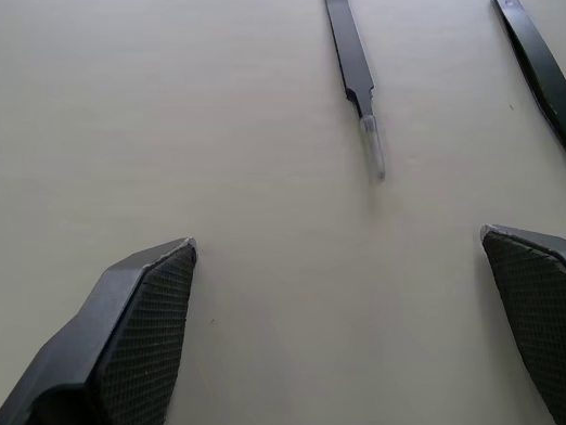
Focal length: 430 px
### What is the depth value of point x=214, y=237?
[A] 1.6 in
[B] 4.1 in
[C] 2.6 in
B

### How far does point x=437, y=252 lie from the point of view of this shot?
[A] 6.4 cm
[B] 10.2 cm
B

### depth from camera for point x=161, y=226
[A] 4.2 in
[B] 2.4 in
A

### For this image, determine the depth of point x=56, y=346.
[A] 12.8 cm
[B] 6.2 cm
B

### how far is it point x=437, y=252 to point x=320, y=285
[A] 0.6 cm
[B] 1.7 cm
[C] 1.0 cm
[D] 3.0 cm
D

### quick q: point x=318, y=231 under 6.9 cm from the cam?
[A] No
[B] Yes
A

